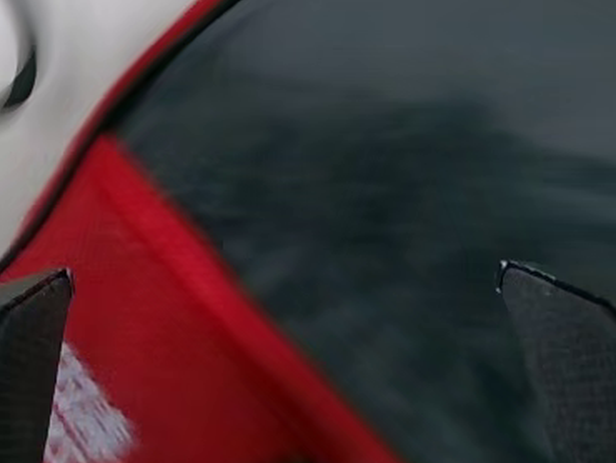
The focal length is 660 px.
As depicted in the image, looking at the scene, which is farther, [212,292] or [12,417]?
[212,292]

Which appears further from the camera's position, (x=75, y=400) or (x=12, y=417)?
(x=75, y=400)

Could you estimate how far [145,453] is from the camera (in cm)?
13.9

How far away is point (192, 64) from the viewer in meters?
0.17

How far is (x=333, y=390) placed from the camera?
0.15 metres

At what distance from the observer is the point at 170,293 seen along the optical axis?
0.15 metres

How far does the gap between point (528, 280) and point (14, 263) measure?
12.1 cm

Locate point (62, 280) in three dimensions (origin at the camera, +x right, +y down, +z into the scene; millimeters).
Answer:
(-38, 8, 98)

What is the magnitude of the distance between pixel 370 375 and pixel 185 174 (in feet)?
0.22

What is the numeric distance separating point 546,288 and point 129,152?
11.0 centimetres

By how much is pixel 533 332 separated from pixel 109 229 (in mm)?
103

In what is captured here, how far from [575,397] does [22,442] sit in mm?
70

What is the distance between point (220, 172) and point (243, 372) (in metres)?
0.05

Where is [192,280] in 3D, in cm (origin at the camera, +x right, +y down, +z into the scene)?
(-2.8, 1.2, 15.4)

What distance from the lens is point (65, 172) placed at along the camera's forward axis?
16.7 centimetres

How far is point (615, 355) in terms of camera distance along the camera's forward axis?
0.08 meters

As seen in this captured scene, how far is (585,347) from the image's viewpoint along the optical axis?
0.283 feet

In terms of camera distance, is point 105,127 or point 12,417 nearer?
point 12,417

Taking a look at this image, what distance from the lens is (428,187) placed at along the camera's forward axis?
0.506 feet

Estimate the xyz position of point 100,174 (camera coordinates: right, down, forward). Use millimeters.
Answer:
(-54, -15, 165)

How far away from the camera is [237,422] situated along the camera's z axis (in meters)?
0.14
